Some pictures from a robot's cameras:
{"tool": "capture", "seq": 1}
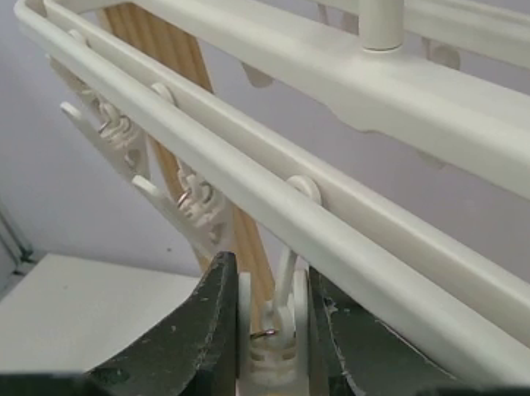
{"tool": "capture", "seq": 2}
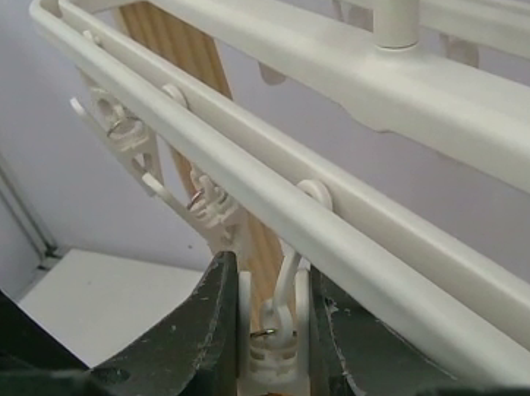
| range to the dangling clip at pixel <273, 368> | 13.5 centimetres |
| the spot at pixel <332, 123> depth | 59.0 centimetres |
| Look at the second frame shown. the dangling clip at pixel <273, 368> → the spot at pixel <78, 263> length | 91.0 centimetres |
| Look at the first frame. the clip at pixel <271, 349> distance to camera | 13.0 centimetres |
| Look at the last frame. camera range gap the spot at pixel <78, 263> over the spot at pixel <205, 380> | 91.2 centimetres |
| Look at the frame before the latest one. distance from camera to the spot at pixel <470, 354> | 9.0 centimetres |
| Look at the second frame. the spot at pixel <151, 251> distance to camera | 92.3 centimetres |
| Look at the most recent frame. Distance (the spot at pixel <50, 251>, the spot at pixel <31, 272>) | 4.9 centimetres |
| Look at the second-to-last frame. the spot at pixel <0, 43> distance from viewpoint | 73.3 centimetres |
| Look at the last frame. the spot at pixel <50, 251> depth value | 107.2 centimetres |
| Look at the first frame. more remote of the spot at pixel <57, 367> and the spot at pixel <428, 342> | the spot at pixel <57, 367> |
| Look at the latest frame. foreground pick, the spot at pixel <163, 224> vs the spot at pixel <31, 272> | the spot at pixel <163, 224> |
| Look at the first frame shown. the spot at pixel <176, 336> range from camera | 9.3 centimetres |
